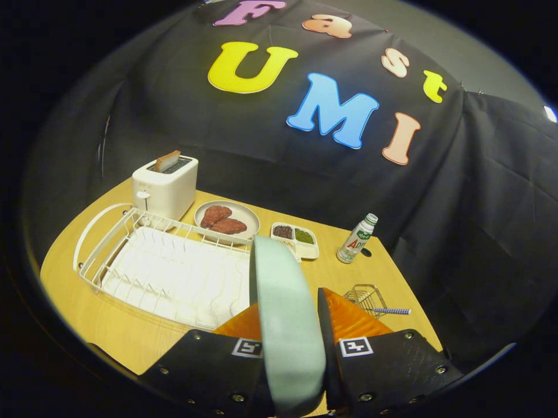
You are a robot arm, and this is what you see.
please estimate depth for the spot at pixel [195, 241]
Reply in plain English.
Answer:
About 469 mm from the camera.
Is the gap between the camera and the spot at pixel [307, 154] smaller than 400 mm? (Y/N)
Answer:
N.
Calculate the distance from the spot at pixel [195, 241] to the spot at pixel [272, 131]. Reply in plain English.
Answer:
Best guess: 546 mm.
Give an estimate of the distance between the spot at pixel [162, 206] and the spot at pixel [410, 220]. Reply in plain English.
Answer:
I get 1165 mm.
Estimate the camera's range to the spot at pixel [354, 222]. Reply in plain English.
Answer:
That's 954 mm.
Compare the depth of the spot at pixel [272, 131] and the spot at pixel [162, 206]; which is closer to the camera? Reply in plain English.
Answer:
The spot at pixel [162, 206] is nearer the lens.
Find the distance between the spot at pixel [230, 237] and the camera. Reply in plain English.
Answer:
Depth: 461 mm.
